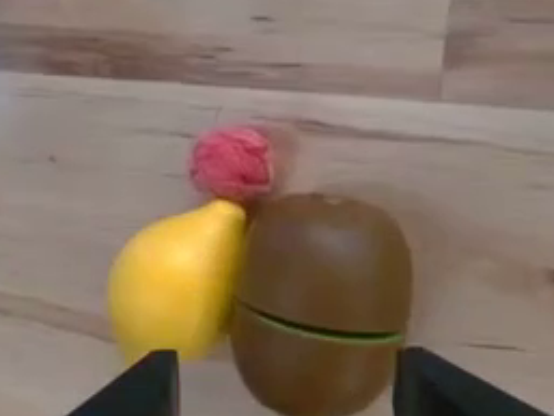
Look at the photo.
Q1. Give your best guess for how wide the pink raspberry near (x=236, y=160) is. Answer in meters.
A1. approx. 0.026 meters

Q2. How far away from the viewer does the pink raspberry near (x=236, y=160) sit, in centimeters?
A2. approx. 21.2 centimeters

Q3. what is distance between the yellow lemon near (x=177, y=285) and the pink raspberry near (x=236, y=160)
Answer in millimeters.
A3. approx. 42 millimeters

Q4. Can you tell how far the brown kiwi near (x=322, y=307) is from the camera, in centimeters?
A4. approx. 18.6 centimeters

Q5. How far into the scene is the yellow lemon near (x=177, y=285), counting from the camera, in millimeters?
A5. approx. 212 millimeters

